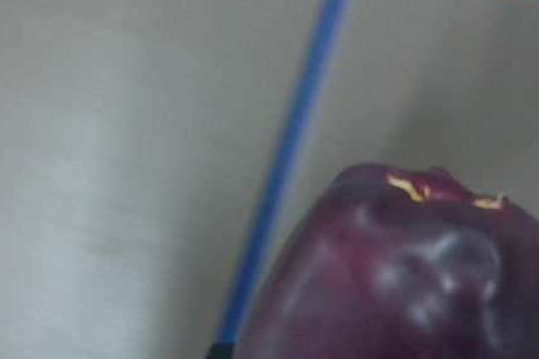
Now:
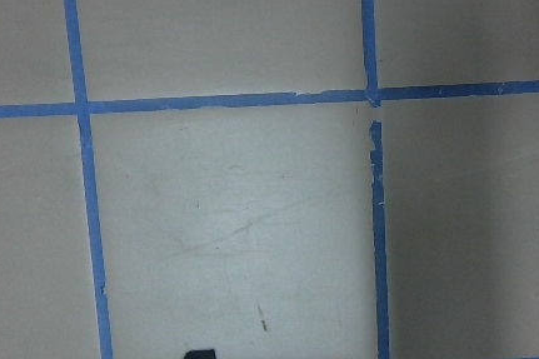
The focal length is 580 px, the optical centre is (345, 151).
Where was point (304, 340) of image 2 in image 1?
out of view
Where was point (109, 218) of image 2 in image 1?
out of view
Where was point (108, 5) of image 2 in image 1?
out of view
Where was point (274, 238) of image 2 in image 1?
out of view
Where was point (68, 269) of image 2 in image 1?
out of view
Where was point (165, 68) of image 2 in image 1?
out of view
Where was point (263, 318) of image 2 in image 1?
out of view
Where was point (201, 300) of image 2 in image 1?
out of view
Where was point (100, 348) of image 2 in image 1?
out of view
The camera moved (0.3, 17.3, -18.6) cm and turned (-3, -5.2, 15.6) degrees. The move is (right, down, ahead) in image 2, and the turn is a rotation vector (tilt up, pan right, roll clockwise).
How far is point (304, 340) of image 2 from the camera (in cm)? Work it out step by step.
Match in image 1: out of view, so can't triangulate
Depth ~ 50.1 cm
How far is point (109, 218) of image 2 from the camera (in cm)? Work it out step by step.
Match in image 1: out of view, so can't triangulate
Depth ~ 48.7 cm
